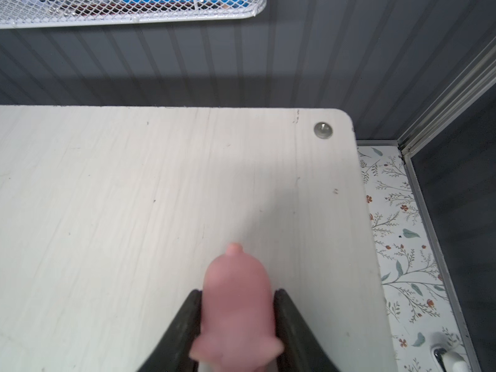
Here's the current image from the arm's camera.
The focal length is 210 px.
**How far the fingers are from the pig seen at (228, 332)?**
2.4 cm

